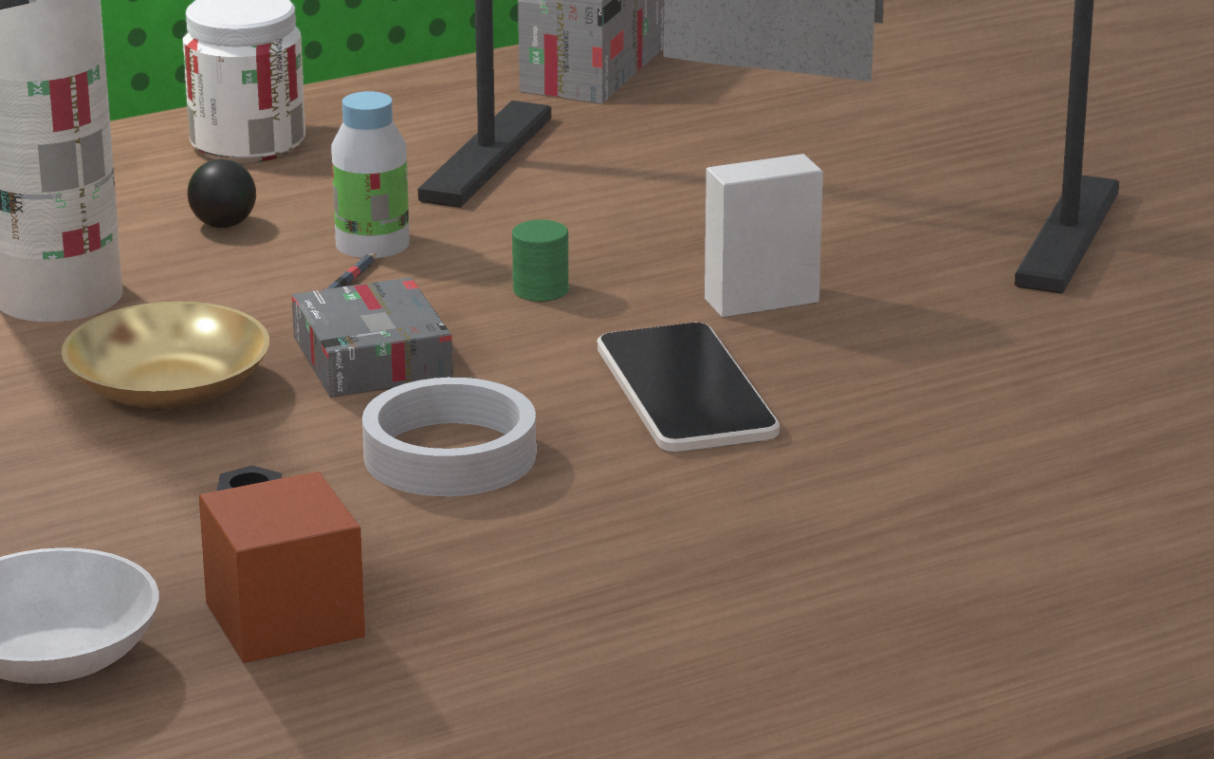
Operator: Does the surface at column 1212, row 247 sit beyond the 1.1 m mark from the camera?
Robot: Yes
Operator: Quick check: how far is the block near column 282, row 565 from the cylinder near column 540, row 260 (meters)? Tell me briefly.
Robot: I'd say 0.42 m.
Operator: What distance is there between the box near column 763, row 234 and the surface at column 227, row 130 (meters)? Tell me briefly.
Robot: I'd say 0.41 m.
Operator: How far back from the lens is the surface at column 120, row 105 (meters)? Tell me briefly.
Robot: Roughly 2.52 m.
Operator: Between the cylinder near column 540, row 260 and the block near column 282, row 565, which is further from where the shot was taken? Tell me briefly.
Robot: I'd go with the cylinder.
